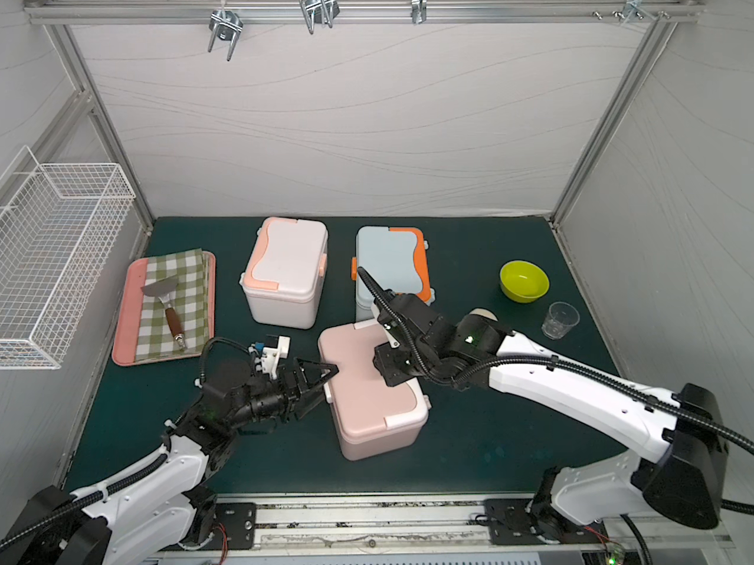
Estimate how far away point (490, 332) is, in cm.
54.5
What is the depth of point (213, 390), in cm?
62.2
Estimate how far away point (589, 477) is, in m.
0.580
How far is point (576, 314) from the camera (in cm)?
96.0
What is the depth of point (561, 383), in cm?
48.5
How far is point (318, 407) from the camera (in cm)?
78.7
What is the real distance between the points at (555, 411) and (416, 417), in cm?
27.6
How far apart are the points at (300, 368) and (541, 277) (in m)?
0.674
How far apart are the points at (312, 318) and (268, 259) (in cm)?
17.0
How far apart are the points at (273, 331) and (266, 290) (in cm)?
16.8
